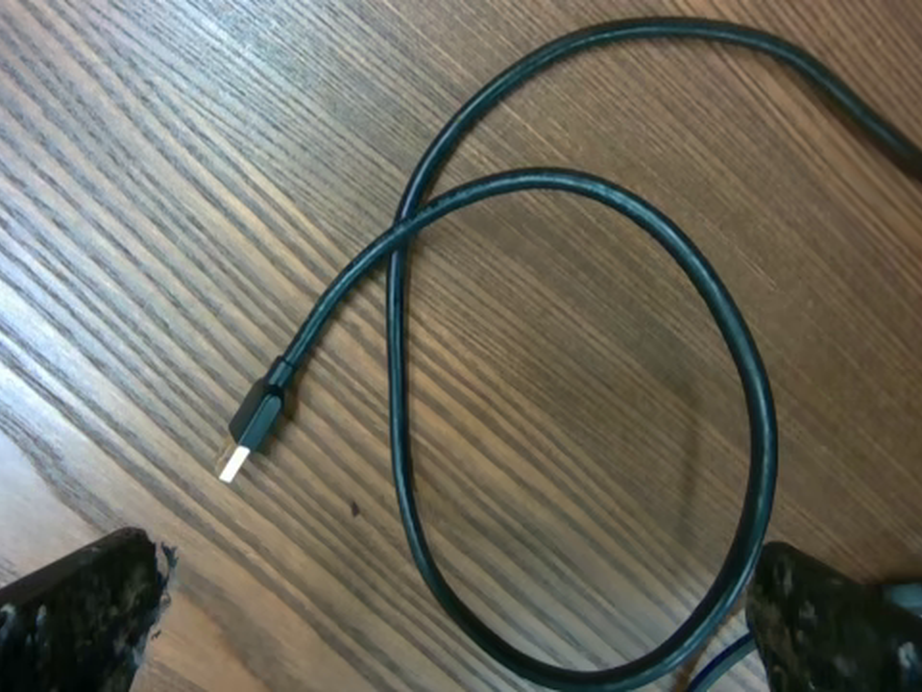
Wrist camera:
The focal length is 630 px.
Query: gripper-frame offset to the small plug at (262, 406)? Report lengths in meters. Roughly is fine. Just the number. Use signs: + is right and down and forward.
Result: -0.06, 0.03, 0.09
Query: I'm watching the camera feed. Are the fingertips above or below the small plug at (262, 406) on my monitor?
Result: below
